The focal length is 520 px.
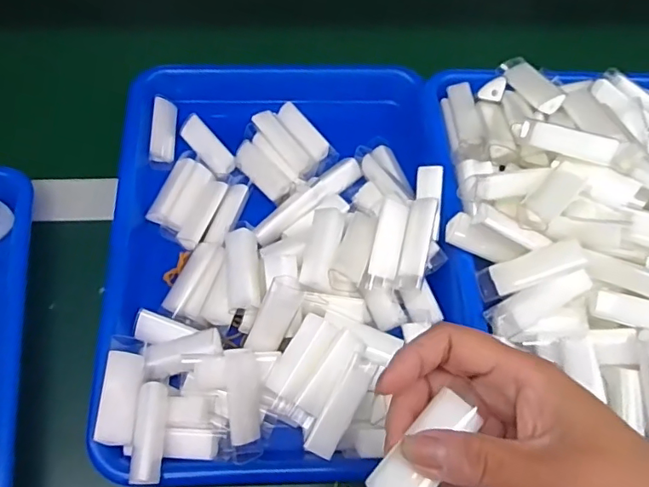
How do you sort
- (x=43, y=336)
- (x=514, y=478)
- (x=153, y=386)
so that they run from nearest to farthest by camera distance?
(x=514, y=478)
(x=153, y=386)
(x=43, y=336)

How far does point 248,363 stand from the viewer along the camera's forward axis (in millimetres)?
306

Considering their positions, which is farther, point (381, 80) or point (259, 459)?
point (381, 80)

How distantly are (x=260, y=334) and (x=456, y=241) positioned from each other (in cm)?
17.0

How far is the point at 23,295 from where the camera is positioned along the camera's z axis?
32.7cm

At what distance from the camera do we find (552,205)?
1.158 ft

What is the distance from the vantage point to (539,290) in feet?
1.113

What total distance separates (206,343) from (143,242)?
106 mm

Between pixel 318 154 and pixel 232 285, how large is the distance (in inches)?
5.65

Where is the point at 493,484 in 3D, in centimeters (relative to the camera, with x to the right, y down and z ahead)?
(6.1, 8.8, 18.9)

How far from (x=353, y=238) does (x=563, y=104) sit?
20.1 cm

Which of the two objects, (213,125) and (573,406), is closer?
(573,406)

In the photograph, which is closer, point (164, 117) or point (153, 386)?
point (153, 386)

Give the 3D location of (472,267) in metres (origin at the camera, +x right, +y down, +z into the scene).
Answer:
(0.100, 0.018, 0.365)

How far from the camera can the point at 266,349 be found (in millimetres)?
330

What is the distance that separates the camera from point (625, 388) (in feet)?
1.020

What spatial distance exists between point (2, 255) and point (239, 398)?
20.7 centimetres

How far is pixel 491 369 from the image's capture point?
0.722ft

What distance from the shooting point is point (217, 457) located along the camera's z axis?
0.958ft

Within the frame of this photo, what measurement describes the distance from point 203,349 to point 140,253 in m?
0.101

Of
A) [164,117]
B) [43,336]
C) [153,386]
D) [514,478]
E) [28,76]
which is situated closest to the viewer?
[514,478]

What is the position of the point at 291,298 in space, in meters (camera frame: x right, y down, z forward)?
(-0.022, 0.036, 0.329)

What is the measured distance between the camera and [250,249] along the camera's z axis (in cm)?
35.5
